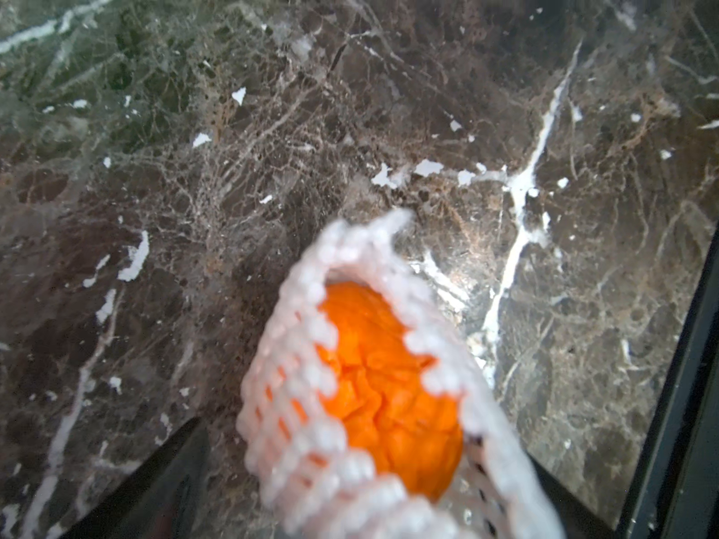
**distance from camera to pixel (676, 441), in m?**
0.166 meters.

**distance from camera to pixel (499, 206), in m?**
0.163 meters.

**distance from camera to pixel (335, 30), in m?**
0.156 meters.

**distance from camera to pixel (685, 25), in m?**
0.208 meters.

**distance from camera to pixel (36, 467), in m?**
0.107 meters.

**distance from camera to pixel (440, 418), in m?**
0.088 meters.

